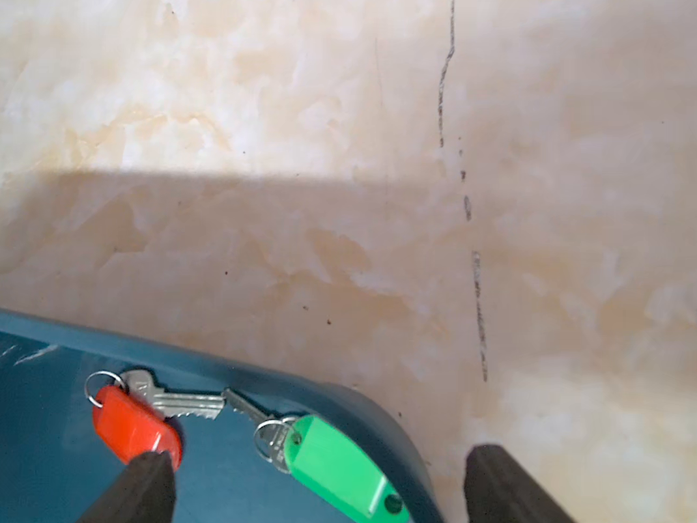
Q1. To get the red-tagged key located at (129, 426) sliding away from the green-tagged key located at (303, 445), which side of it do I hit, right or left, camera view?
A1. Right

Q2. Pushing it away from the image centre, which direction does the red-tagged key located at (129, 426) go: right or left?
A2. Left

